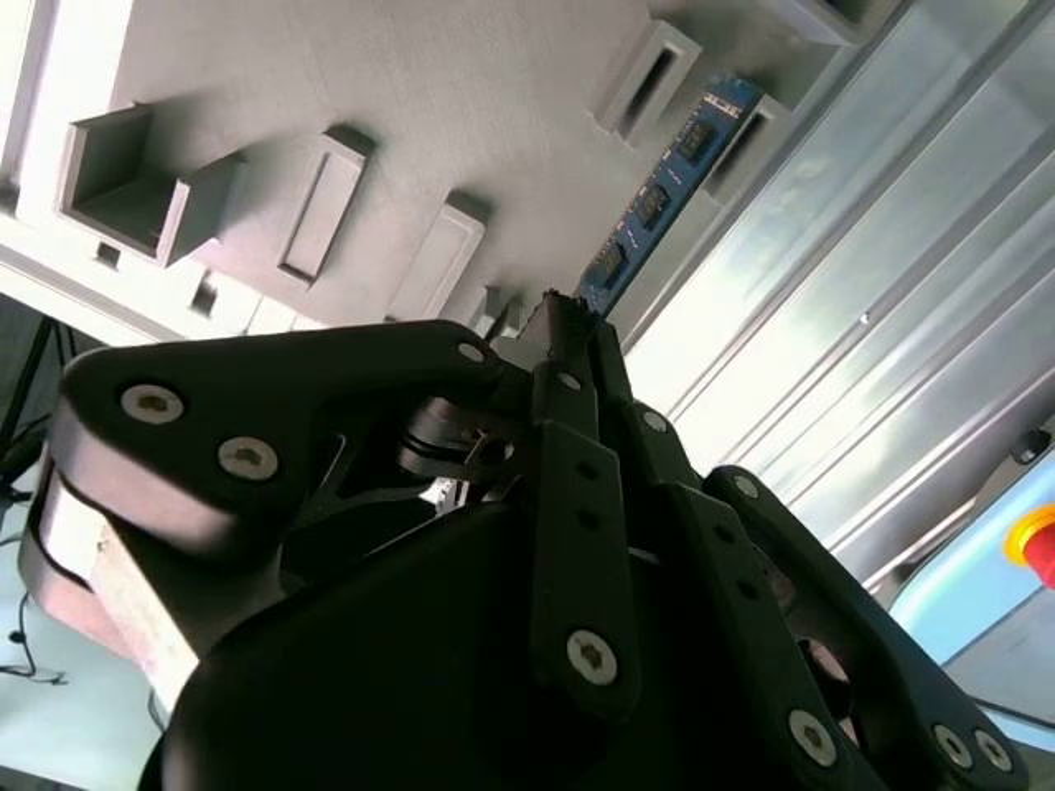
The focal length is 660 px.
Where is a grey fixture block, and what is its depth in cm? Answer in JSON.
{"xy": [338, 163], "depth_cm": 22.7}
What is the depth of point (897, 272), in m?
0.260
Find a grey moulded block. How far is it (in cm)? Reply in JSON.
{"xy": [149, 213], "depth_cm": 22.7}
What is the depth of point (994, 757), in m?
0.084
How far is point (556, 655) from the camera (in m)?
0.065
